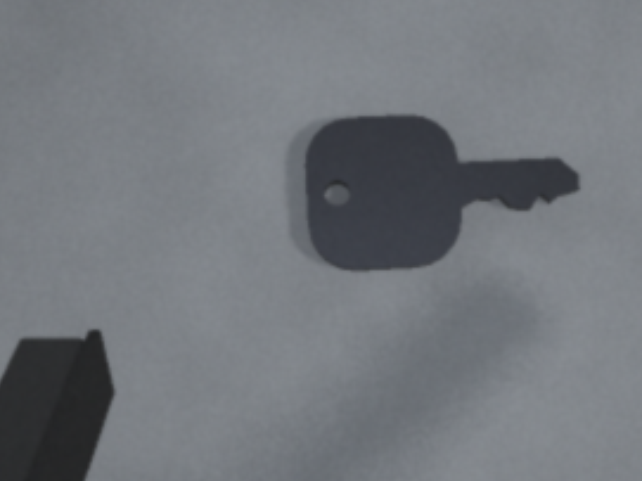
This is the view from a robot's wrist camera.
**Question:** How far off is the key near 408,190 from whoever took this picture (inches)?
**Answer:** 6.2 inches.

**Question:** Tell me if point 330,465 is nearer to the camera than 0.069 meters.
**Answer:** No.

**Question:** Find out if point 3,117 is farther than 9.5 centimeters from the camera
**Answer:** Yes.

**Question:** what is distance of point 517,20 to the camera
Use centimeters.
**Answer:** 16.6 centimeters.

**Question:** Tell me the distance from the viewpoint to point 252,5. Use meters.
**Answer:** 0.167 meters.

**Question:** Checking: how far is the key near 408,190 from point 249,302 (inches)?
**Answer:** 1.2 inches.

